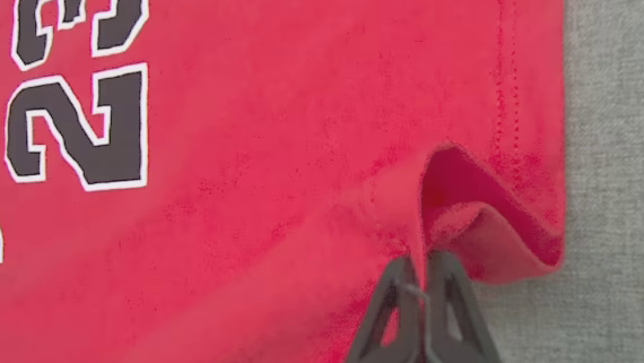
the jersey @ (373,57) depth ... 15.9 centimetres
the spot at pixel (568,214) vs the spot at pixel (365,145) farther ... The spot at pixel (365,145)
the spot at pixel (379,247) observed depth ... 12.9 centimetres
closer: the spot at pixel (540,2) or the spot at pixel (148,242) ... The spot at pixel (540,2)
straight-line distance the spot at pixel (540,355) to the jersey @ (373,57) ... 9.2 centimetres
